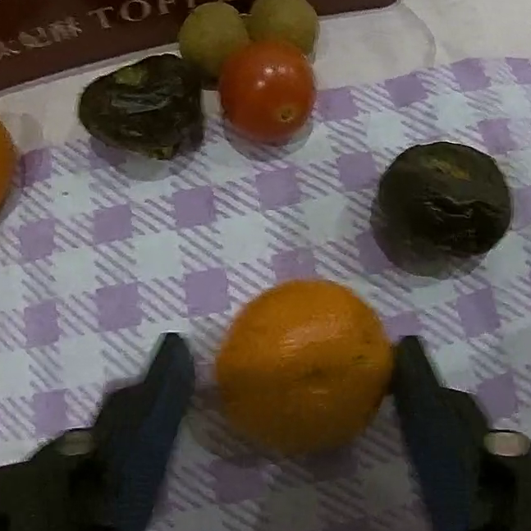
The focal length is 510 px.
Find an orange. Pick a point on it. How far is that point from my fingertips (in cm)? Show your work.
Where the fingertips would meet: at (286, 346), depth ≈ 13.1 cm
Orange: at (302, 371), depth ≈ 10.3 cm
Ahead = object depth − fingertip depth = 10.3 − 13.1 = -2.8 cm
Right of the fingertips ≈ 0.3 cm
Down from the fingertips ≈ -0.2 cm
Straight-line distance = √(ahead² + right² + down²) = √((-2.8)² + 0.3² + (-0.2)²) = 2.8 cm
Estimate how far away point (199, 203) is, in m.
0.151
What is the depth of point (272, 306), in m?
0.111
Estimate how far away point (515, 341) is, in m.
0.138
